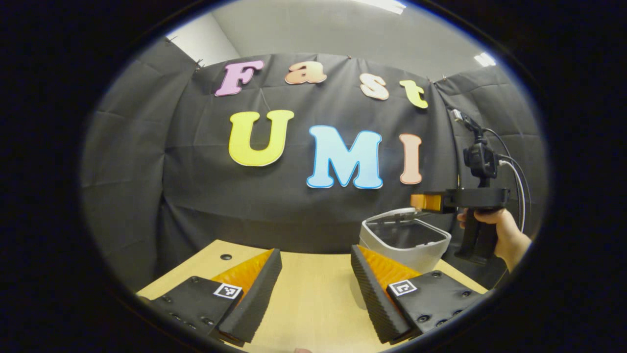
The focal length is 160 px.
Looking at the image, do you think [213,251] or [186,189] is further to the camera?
[186,189]

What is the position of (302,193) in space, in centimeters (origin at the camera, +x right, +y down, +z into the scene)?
(-4.1, 6.9, 75.6)

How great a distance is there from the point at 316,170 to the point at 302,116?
0.342m

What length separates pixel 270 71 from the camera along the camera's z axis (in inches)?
30.90

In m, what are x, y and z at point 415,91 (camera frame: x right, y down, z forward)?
(0.828, -0.807, 0.840)

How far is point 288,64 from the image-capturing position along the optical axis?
0.795 m

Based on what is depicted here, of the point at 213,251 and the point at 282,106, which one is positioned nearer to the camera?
the point at 213,251

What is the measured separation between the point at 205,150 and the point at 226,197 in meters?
0.344

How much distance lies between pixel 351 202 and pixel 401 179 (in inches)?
13.32

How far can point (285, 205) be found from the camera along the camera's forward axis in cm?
74.6

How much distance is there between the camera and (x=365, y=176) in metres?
0.773

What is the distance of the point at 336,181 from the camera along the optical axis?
2.516 ft

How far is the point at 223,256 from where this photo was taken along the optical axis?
0.587 metres

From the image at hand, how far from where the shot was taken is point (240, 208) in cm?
74.5

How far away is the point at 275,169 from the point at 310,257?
0.534 m

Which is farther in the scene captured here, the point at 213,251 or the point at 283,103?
the point at 283,103

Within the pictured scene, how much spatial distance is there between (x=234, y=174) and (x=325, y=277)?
0.709m

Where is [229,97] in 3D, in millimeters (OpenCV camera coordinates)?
(-529, -612, 774)

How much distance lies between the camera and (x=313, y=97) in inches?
30.89

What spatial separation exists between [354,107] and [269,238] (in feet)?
3.106

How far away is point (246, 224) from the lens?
747 mm
